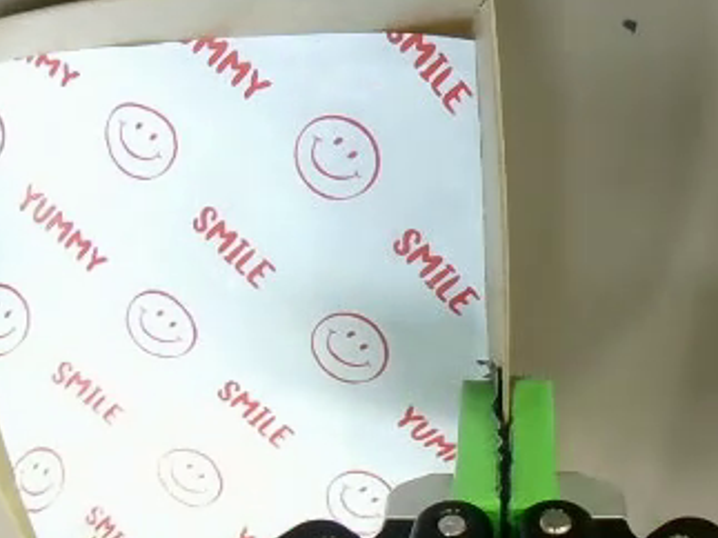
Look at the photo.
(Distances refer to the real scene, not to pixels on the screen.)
The segment joining the point at column 554, row 123 and the point at column 121, row 10 has a length of 8.9 centimetres.
The distance from the point at column 543, row 319 to the point at column 190, row 339 is 8.0 centimetres.
When the point at column 554, row 123 and the point at column 190, row 339 are compared by camera distance, the farther is the point at column 190, row 339.
The z-distance from the camera to the point at column 121, row 10 is 15.1 centimetres.
